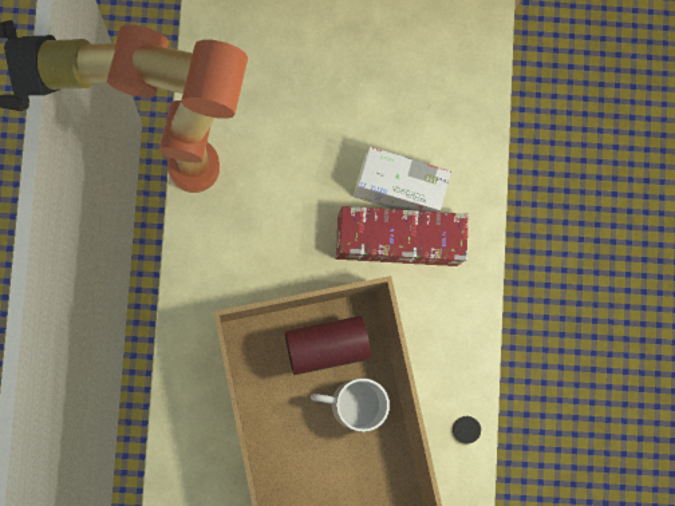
Query: Are the camera and the cap at pixel (466, 430) more than 3.4 m apart? Return a boolean.
Result: False
Query: Determine whether the box at pixel (401, 182) is positioned farther from the camera than the spot at (501, 486). Return a boolean.
Result: False
Query: The spot at (107, 335): less than 5 m from camera? Return a boolean.
Result: True
